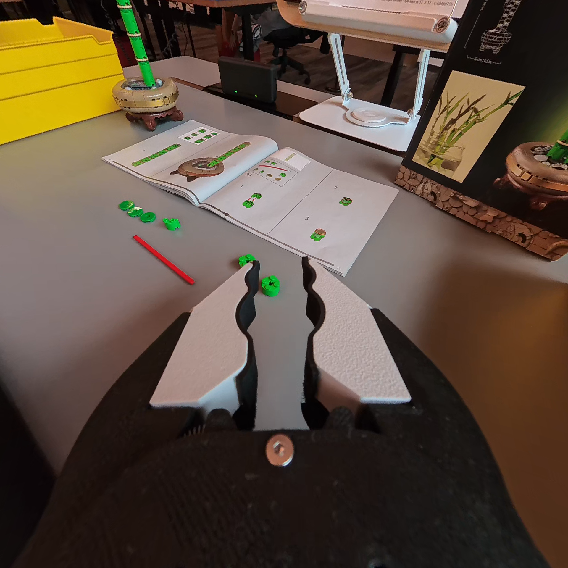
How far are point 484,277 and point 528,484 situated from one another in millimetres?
162

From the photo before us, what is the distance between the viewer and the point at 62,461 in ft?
0.461

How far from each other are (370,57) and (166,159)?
4.967 m

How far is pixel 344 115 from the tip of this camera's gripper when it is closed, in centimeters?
45.1

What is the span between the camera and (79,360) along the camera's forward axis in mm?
176

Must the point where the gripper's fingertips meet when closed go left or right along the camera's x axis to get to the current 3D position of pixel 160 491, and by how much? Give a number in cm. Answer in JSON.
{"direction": "left", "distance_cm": 2.1}

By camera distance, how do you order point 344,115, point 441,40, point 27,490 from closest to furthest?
point 27,490 < point 441,40 < point 344,115

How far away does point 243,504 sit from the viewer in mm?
43

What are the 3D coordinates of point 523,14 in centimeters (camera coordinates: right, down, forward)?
(18.3, -20.6, 18.2)

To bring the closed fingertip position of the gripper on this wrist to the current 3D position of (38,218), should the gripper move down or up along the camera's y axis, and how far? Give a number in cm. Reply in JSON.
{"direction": "up", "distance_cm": 6.1}

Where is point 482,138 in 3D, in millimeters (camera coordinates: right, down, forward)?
(195, -143, 234)

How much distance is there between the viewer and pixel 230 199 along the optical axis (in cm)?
29.0

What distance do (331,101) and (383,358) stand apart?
59.5 centimetres

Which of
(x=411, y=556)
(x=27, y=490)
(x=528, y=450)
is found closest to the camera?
(x=411, y=556)

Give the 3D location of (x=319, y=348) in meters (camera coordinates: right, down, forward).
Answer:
(0.012, 0.021, 0.079)

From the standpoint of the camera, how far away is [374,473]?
0.153 feet

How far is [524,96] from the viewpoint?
0.201 metres

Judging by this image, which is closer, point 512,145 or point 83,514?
point 83,514

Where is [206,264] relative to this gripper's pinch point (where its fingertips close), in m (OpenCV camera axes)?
(-0.074, -0.006, 0.081)

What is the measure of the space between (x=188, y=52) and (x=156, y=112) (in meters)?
3.910

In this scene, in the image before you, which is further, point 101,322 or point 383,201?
point 383,201

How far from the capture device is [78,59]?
377mm

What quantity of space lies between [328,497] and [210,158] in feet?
1.247

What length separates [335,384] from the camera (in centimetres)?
6.7

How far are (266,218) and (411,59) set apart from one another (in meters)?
5.043

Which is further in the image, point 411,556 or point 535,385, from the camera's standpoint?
point 535,385

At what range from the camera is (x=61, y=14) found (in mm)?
2964
